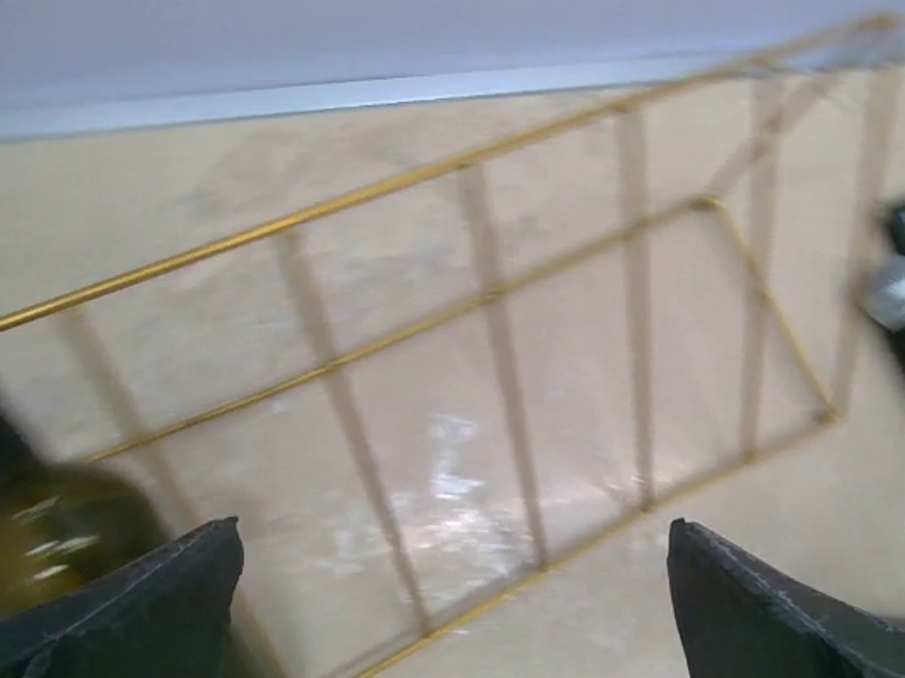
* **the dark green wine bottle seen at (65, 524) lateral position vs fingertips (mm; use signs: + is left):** +154
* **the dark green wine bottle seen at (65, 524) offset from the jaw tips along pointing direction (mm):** 71
